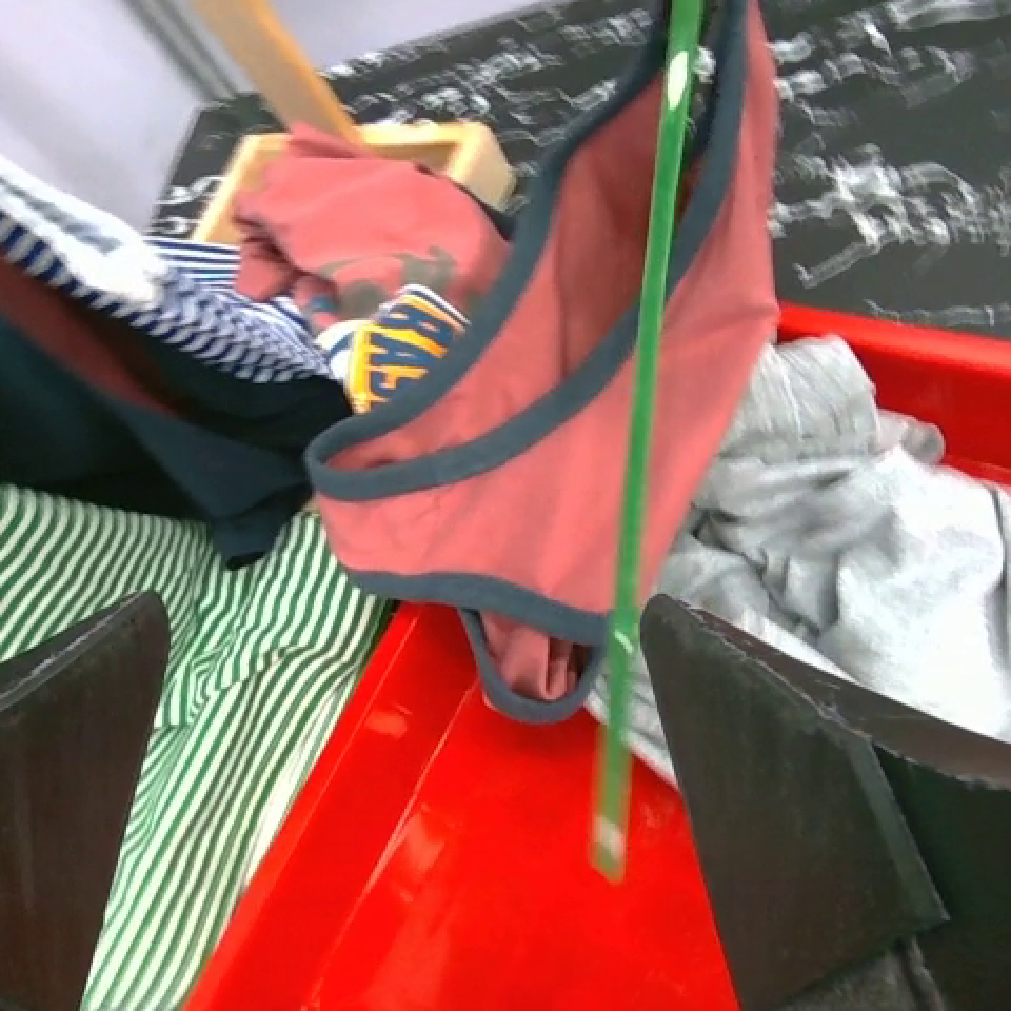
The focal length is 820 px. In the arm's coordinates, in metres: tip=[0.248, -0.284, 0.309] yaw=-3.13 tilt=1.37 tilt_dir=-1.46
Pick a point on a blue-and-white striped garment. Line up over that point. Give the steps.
Blue-and-white striped garment: at (165, 285)
Going straight down, the gripper lands at: (691, 819)
Offset right in the image ≈ -0.121 m
Offset up in the image ≈ 0.157 m
Image right, in the arm's axes = (cos(yaw), sin(yaw)) = (cos(-3.13), sin(-3.13)) = (-1.000, -0.012)
Image up, in the arm's axes = (-sin(yaw), cos(yaw)) = (0.012, -1.000)
Move = offset right × image right + offset up × image up = -0.121 × (-1.000, -0.012) + 0.157 × (0.012, -1.000) = (0.123, -0.156) m
New position = tip + move = (0.248, -0.284) + (0.123, -0.156) = (0.371, -0.440) m
Length of the move = √(0.123² + (-0.156)²) = 0.199 m
Lined up already (within 0.02 m)? 0.199 ≥ 0.02, so no
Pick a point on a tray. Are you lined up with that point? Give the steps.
Tray: at (428, 883)
Going straight down, the gripper lands at: (691, 819)
Offset right in the image ≈ -0.137 m
Offset up in the image ≈ -0.025 m
Image right, in the arm's axes = (cos(yaw), sin(yaw)) = (cos(-3.13), sin(-3.13)) = (-1.000, -0.012)
Image up, in the arm's axes = (-sin(yaw), cos(yaw)) = (0.012, -1.000)
Move = offset right × image right + offset up × image up = -0.137 × (-1.000, -0.012) + (-0.025) × (0.012, -1.000) = (0.137, 0.027) m
New position = tip + move = (0.248, -0.284) + (0.137, 0.027) = (0.385, -0.257) m
Length of the move = √(0.137² + 0.027²) = 0.140 m
Lined up (within 0.02 m)? 0.140 ≥ 0.02, so no
